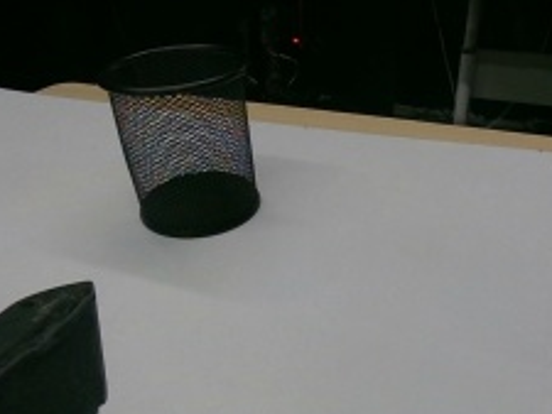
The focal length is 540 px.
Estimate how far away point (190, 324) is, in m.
0.275
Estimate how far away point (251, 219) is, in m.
0.356
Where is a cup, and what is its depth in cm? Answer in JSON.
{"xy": [187, 138], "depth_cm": 30.4}
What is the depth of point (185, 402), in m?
0.234
